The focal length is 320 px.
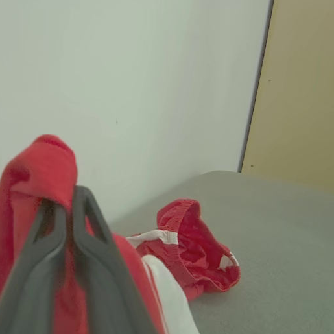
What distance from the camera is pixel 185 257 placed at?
599 mm

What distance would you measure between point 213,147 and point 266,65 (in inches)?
26.61

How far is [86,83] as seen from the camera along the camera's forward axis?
66.1cm

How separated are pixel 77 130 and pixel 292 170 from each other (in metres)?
1.614

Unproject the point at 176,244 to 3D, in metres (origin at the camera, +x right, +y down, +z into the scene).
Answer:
(0.013, 0.121, 0.523)

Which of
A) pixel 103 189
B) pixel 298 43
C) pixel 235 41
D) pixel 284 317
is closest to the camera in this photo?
pixel 284 317

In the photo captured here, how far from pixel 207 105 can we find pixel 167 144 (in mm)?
354

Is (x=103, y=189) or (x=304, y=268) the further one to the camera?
(x=103, y=189)

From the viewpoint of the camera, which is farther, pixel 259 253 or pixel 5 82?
pixel 259 253

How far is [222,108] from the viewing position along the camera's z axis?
5.151ft

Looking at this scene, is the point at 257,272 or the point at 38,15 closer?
the point at 38,15

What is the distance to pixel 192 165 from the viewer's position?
1.386 meters

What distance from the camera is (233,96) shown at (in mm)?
1694

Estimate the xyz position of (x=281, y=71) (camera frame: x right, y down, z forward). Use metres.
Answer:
(0.604, -0.522, 1.912)

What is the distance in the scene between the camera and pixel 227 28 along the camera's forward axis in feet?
4.475

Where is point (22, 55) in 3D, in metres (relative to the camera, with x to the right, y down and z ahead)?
(-0.237, -0.191, 0.490)

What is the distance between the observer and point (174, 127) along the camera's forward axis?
114.1 cm

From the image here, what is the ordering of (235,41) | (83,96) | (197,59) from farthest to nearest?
(235,41)
(197,59)
(83,96)

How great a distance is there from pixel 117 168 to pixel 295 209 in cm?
53.3

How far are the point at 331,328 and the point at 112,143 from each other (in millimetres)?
545

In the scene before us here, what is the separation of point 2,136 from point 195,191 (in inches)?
29.13

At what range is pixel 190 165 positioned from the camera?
137.1 cm

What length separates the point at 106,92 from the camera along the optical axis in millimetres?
737
